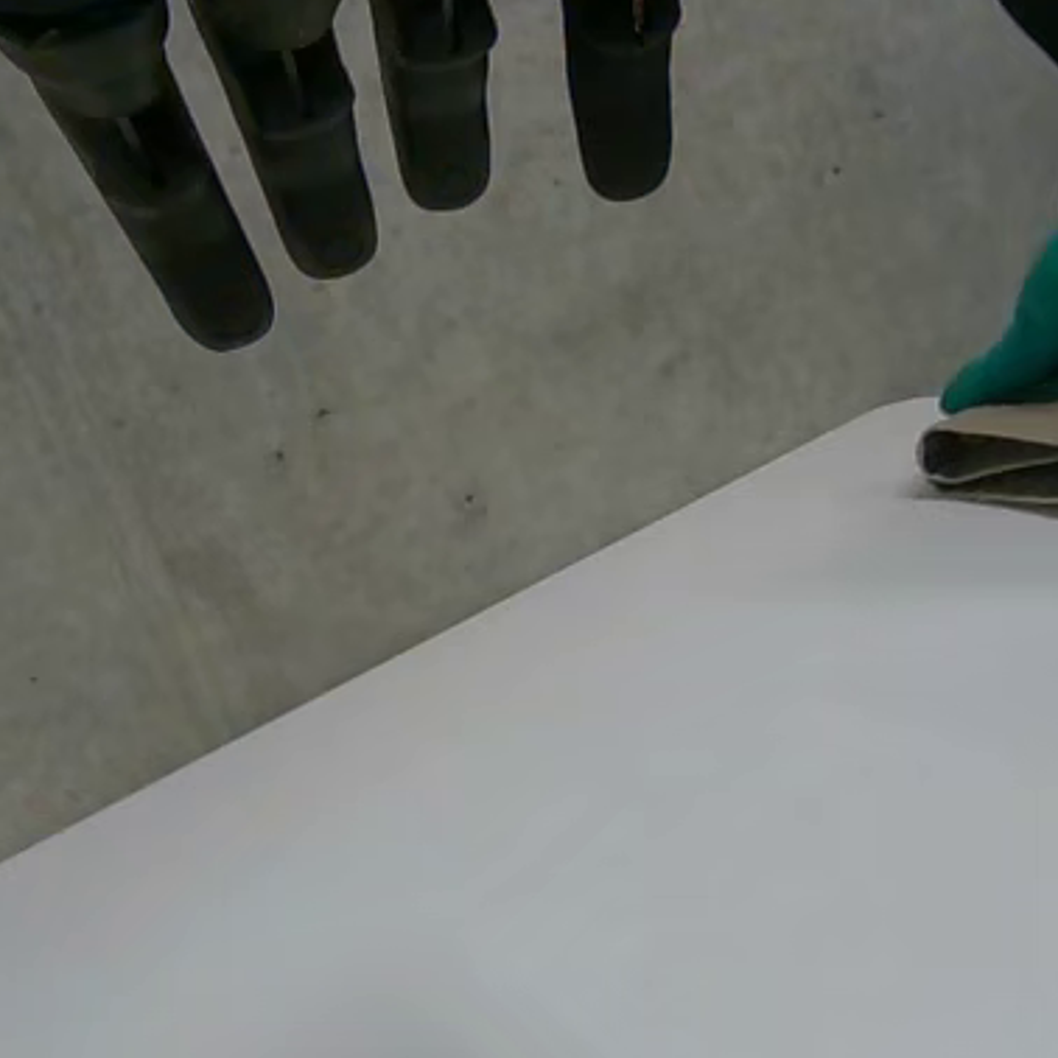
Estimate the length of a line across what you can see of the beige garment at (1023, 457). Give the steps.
Real size ≈ 6.0 cm
Edge pixels: (1023, 407), (1023, 505)
Size in pixels = 505 - 407 = 98 px
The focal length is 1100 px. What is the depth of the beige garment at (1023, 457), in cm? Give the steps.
Depth = focal length * real size / size in pixels = 1100 * 6.0 / 98 = 67.3 cm
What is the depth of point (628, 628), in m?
0.662
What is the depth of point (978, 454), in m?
0.671
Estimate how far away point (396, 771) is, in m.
0.569
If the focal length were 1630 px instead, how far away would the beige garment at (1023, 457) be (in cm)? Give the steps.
Depth = focal length * real size / size in pixels = 1630 * 6.0 / 98 = 99.8 cm
